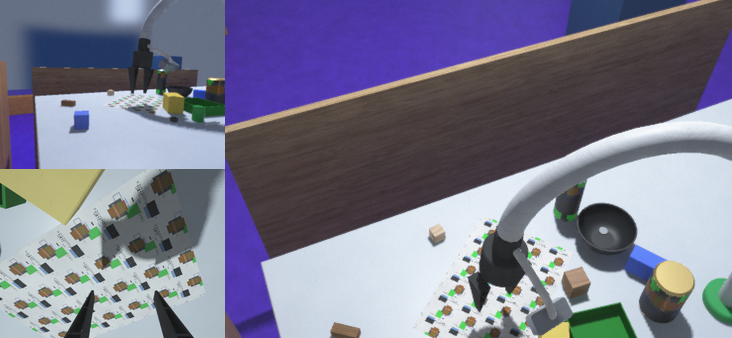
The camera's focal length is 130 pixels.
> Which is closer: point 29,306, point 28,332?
point 29,306
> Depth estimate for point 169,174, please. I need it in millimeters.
127
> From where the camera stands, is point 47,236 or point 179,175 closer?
point 179,175
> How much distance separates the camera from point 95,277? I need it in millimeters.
185
